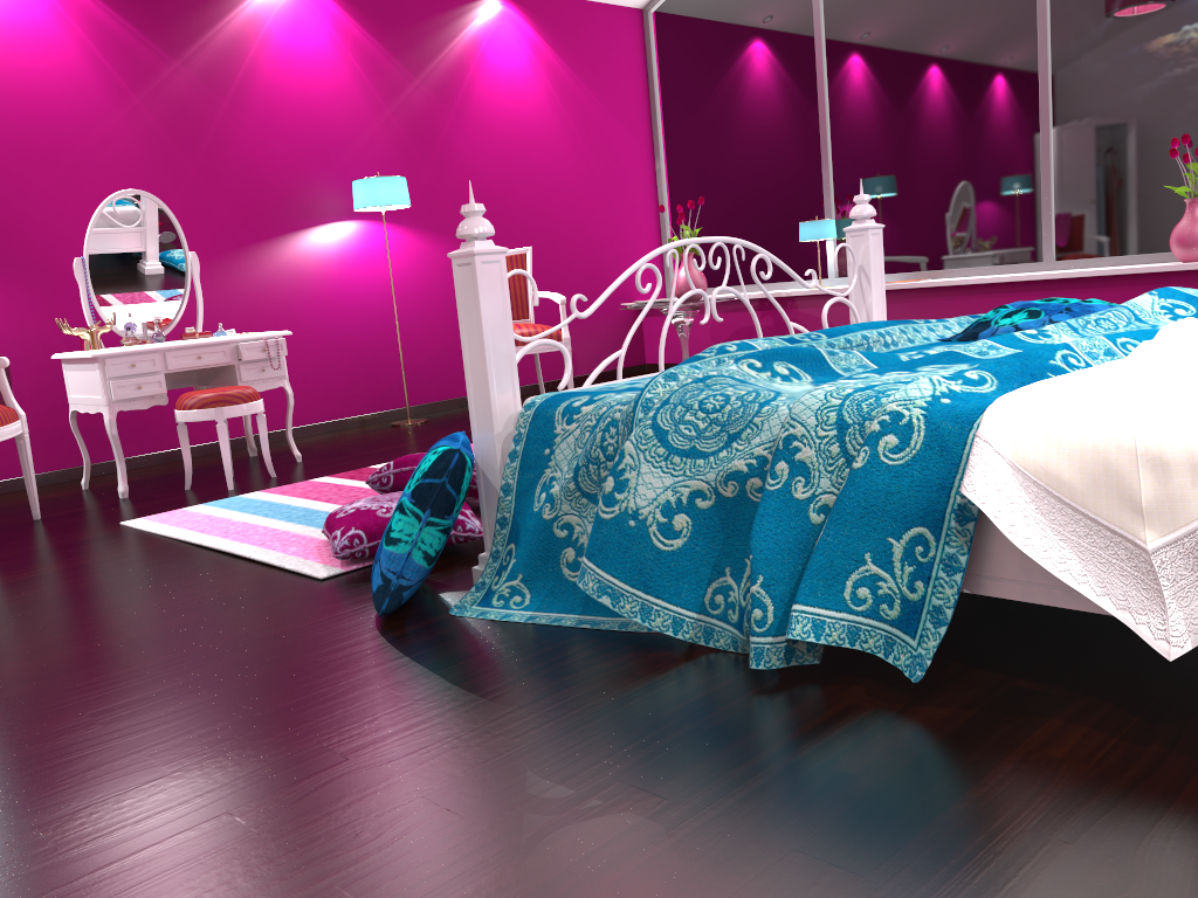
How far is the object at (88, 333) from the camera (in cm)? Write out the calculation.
Edge pixels: (54, 320), (115, 316)
True size ≈ 25.7 cm
Size in the image = √((115 - 54)² + (320 - 316)²) = 61 px
Focal length ≈ 1040 px
Depth = focal length × true size / size in the image = 1040 × 25.7 / 61 = 438.2 cm
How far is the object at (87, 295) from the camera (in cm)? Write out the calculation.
Edge pixels: (78, 257), (92, 324)
True size ≈ 29.6 cm
Size in the image = √((92 - 78)² + (324 - 257)²) = 68 px
Depth = focal length × true size / size in the image = 1040 × 29.6 / 68 = 452.7 cm
